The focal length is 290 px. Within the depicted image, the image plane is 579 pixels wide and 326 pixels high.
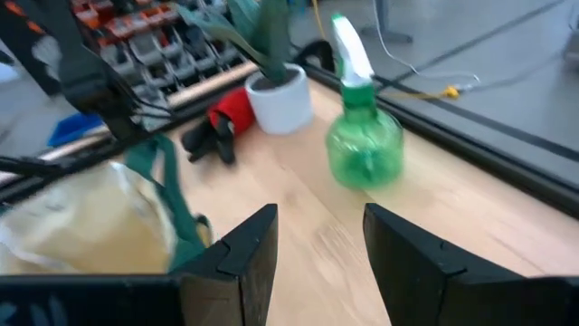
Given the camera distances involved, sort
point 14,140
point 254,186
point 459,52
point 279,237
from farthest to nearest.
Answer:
point 14,140 > point 459,52 > point 254,186 > point 279,237

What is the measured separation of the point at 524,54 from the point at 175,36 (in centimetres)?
241.5

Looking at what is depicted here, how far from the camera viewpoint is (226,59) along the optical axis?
6.956 feet

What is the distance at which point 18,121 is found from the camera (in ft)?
11.607

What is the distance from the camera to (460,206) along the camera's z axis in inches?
11.26

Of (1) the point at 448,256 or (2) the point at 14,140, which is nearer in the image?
(1) the point at 448,256

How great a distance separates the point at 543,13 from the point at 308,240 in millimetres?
3295

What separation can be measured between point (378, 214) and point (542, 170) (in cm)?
27.1

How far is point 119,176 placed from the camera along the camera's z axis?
226 millimetres

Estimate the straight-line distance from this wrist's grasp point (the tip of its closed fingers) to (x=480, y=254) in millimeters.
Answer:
210

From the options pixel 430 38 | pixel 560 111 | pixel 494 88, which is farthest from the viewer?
pixel 430 38

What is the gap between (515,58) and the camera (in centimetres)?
203.7

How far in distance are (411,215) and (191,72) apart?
2.081 metres

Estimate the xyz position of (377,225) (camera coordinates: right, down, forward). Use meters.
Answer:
(0.027, 0.019, 0.091)

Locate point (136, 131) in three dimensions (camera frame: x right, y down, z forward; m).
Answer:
(-0.289, -0.062, 0.543)

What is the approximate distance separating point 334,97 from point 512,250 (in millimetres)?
350

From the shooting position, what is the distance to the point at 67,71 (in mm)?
453

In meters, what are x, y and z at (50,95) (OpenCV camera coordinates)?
(-3.261, -0.943, 3.922)

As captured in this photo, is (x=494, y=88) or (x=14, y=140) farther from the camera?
(x=14, y=140)

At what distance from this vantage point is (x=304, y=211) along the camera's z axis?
332mm

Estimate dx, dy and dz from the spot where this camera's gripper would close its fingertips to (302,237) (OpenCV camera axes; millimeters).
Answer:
(1, 57, 196)

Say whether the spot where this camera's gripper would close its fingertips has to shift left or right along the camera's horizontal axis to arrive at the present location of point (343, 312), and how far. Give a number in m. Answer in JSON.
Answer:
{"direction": "right", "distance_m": 0.032}

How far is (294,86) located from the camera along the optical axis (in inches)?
16.75

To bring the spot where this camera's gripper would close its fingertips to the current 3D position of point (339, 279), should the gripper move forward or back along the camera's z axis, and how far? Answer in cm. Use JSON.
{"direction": "forward", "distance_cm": 15.2}

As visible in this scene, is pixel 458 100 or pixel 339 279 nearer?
pixel 339 279

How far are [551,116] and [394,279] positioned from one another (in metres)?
1.989

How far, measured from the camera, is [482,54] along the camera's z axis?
7.183ft
